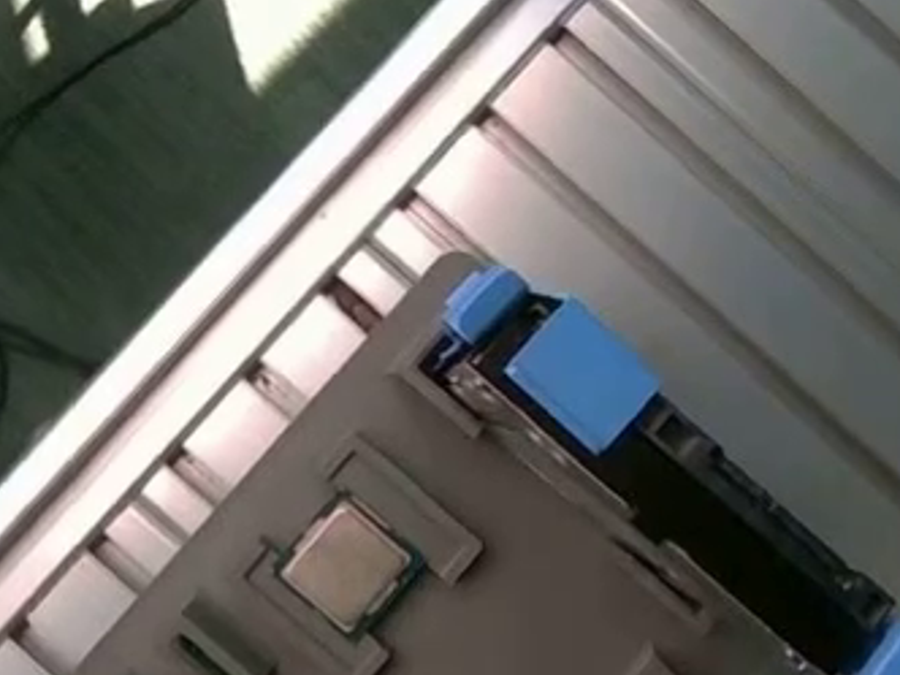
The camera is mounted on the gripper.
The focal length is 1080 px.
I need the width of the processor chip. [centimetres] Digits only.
3.6
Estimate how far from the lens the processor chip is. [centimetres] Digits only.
35.1
